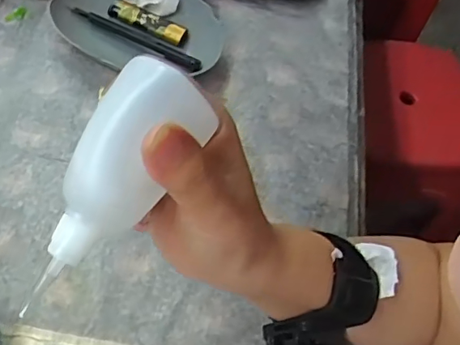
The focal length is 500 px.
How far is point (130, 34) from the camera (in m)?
0.459
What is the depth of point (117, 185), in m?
0.168
